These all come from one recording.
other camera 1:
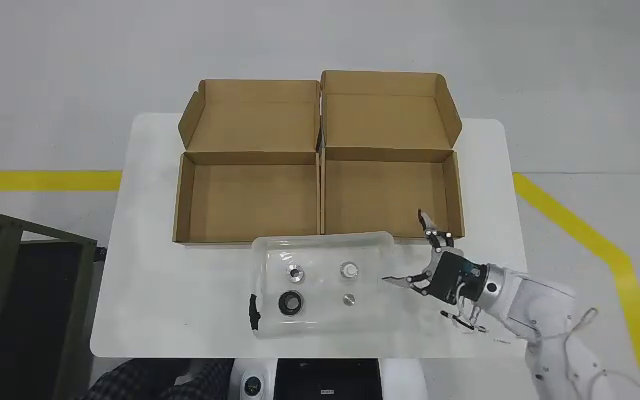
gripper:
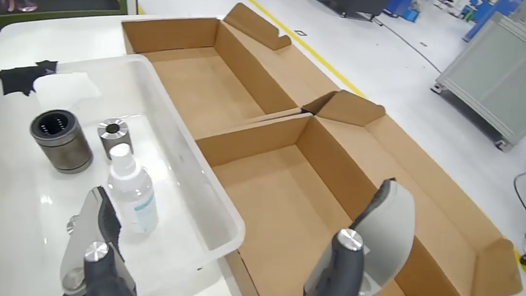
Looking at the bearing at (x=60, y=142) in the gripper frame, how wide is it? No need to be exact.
~51 mm

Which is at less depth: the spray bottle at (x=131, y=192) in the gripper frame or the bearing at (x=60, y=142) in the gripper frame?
the spray bottle

